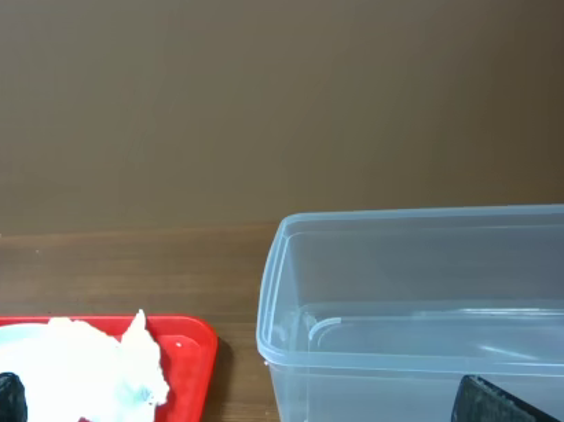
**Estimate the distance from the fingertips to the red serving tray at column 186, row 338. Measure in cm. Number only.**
32.4

